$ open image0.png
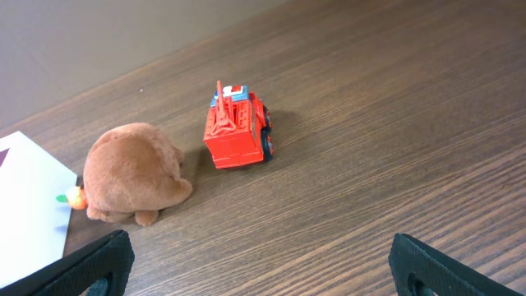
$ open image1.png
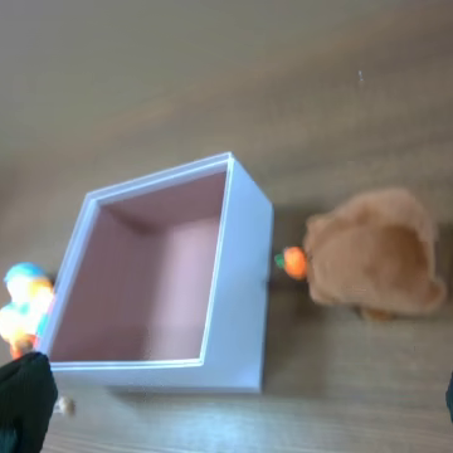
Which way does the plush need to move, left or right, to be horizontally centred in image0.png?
right
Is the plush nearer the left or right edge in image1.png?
right
